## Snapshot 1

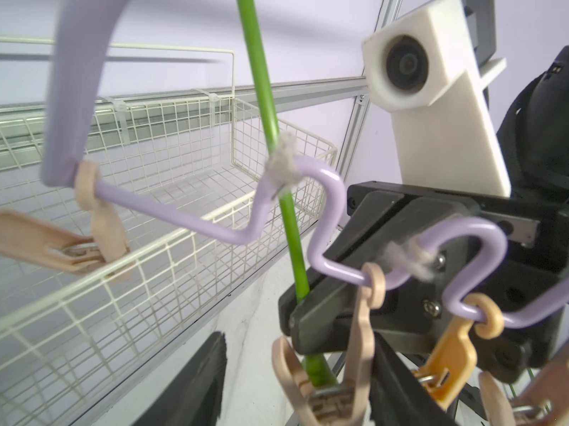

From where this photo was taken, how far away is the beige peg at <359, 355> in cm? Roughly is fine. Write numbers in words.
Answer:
Eight centimetres
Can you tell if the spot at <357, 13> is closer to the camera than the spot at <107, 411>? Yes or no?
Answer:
No
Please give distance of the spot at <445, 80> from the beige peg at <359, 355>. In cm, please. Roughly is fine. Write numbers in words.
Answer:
Nine centimetres
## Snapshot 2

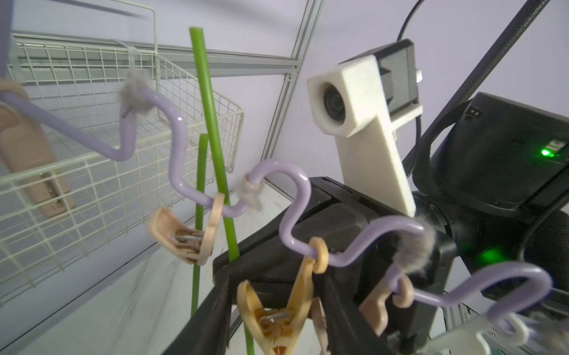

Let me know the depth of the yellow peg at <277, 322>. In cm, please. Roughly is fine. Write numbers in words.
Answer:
Nine centimetres
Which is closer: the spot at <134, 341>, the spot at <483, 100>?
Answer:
The spot at <483, 100>
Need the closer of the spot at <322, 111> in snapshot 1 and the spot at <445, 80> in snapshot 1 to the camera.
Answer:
The spot at <445, 80> in snapshot 1
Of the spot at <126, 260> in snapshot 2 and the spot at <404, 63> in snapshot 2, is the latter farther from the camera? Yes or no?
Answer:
No
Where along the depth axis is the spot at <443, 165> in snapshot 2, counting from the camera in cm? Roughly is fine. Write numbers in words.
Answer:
Fourteen centimetres
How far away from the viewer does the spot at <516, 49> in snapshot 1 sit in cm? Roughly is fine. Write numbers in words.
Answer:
Forty centimetres
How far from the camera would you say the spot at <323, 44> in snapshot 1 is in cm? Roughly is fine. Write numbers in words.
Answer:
Forty-one centimetres
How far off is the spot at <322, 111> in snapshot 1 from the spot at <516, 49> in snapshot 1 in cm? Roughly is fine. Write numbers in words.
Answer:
Thirty-six centimetres
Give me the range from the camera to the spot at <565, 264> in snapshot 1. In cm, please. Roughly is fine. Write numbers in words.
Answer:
Eight centimetres
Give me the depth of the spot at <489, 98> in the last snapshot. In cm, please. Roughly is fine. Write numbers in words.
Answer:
Twelve centimetres
